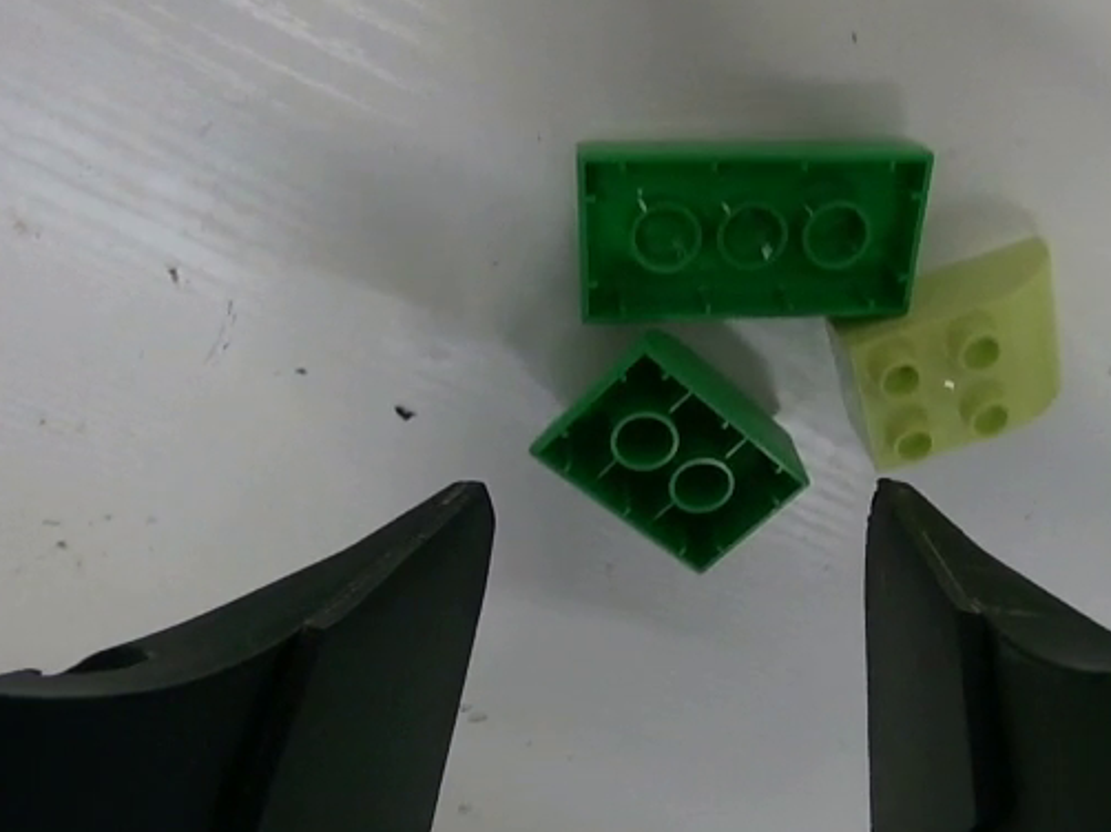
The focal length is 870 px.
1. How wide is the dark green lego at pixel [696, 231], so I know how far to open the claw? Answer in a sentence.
I'd put it at 32 millimeters.
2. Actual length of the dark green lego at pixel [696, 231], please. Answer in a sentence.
My estimate is 63 millimeters.
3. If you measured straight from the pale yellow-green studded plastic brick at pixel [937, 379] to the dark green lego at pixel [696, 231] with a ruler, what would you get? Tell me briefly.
56 millimeters or so.
